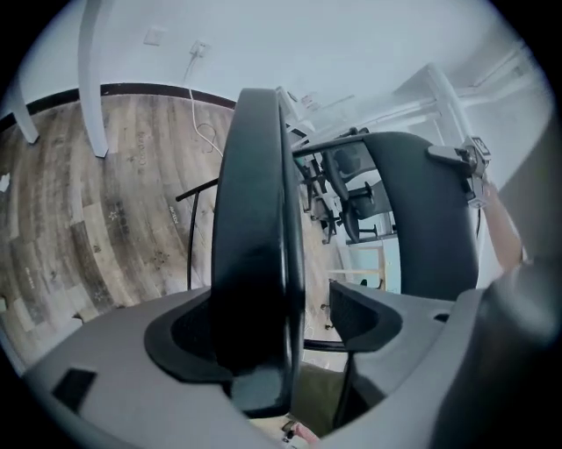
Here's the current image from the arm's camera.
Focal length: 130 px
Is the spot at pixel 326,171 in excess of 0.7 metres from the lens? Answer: Yep
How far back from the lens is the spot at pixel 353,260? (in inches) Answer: Roughly 97.9 inches
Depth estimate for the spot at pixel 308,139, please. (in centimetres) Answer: Roughly 187.1 centimetres
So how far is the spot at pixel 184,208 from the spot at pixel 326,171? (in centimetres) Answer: Roughly 108.9 centimetres
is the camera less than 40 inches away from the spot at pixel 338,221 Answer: Nope
